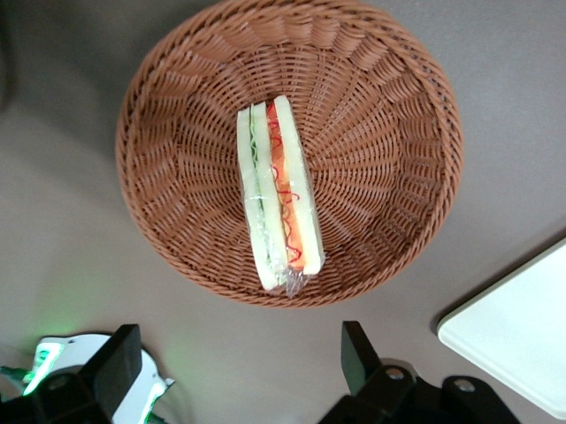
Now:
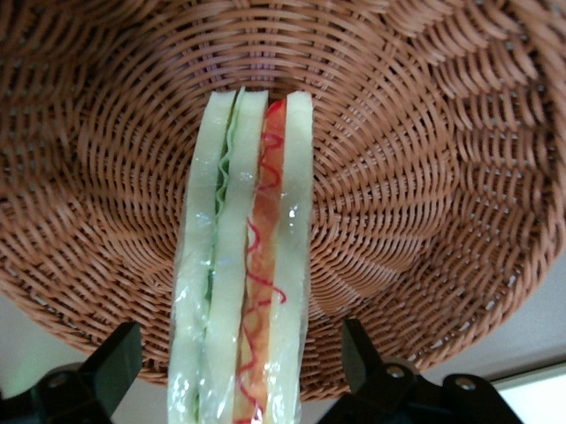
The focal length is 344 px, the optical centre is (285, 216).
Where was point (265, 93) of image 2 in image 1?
[264, 103]
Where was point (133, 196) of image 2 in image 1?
[212, 186]
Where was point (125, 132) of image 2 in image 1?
[200, 149]
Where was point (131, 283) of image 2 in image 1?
[224, 245]
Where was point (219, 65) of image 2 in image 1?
[238, 97]
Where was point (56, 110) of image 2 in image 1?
[166, 148]
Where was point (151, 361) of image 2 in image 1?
[248, 289]
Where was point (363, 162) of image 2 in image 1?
[333, 123]
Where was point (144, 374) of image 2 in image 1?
[246, 296]
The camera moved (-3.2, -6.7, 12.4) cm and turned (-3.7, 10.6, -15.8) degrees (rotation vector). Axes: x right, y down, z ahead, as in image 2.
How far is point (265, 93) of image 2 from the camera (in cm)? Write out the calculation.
Same point in image 1: (264, 103)
Lens distortion: small
Without the rotation = (264, 103) rotated by (3.7, -10.6, 15.8) degrees = (235, 65)
Disparity in x = 235 - 265 = -30 px
Pixels from centre = 235 - 285 = -50 px
Depth = (focal length × move right - pixels from centre × move ahead) / disparity = (344 × (-3.2) - (-50) × 12.4) / (-30) = (-1100.8 - (-620)) / (-30) = -480.8 / (-30) = 16.0 cm
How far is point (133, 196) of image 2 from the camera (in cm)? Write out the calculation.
Same point in image 1: (212, 186)
Lens distortion: small
Without the rotation = (212, 186) rotated by (3.7, -10.6, 15.8) degrees = (157, 132)
Disparity in y = 132 - 196 = -64 px
Pixels from centre = 132 - 216 = -84 px
Depth = (focal length × move down - pixels from centre × move ahead) / disparity = (344 × (-6.7) - (-84) × 12.4) / (-64) = (-2304.8 - (-1041.6)) / (-64) = -1263.2 / (-64) = 19.7 cm
